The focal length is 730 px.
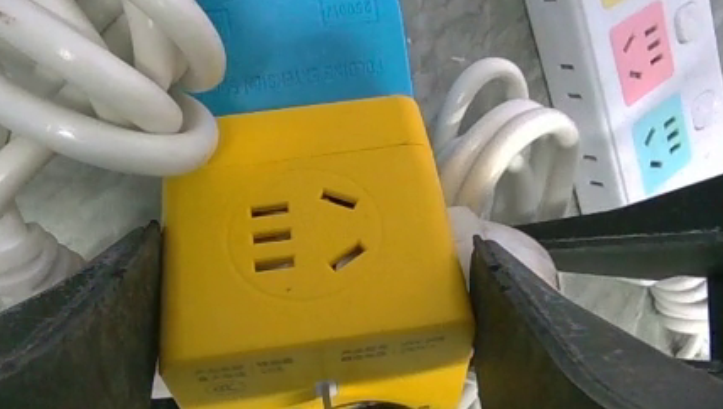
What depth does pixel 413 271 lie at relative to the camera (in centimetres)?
14.0

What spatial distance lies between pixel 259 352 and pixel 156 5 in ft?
0.211

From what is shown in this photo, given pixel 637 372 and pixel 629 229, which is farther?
pixel 629 229

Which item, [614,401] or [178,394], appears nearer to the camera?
[614,401]

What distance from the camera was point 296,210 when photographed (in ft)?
0.483

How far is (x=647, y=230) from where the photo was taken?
181mm

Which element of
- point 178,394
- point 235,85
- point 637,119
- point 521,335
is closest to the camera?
point 521,335

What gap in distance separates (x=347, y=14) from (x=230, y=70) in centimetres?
3.3

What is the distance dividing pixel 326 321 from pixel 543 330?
48 mm

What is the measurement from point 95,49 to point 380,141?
2.41 inches

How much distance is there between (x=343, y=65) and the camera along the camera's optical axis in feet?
0.593

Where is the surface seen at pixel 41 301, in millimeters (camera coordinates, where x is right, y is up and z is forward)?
(-46, -14, 104)

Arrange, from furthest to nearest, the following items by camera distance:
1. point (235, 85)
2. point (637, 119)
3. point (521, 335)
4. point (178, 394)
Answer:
1. point (637, 119)
2. point (235, 85)
3. point (178, 394)
4. point (521, 335)

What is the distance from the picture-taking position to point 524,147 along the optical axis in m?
0.198

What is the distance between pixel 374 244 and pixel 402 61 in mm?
60

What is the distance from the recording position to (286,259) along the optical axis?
142 mm

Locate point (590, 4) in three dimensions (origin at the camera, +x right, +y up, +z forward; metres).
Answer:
(0.087, 0.076, 0.273)

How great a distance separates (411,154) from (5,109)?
7.8 cm

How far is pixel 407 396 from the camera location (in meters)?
0.152

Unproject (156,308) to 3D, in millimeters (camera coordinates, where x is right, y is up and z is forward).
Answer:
(-38, -19, 135)

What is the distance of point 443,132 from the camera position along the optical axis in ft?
0.703

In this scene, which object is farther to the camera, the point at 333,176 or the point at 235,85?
the point at 235,85

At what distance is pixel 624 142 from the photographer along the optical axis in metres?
0.298
